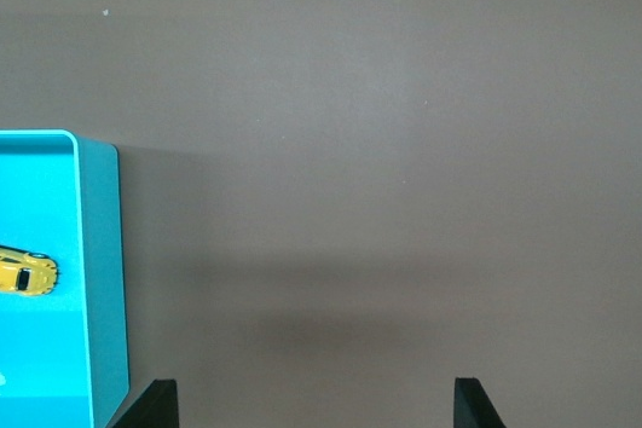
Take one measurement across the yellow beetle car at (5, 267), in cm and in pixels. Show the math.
True span ≈ 4.6 cm
Endpoints: (1, 290), (10, 248)
Span in the image = √((10 - 1)² + (290 - 248)²) = 43 px
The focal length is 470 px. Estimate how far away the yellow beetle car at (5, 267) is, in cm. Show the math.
Distance from the camera = focal length × true span / span in the image = 470 × 4.6 / 43 = 50.3 cm
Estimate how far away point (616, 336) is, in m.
0.567
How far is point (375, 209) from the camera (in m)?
0.540
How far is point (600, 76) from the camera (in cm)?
52.9
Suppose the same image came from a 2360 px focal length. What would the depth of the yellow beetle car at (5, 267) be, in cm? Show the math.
Distance from the camera = focal length × true span / span in the image = 2360 × 4.6 / 43 = 252.5 cm
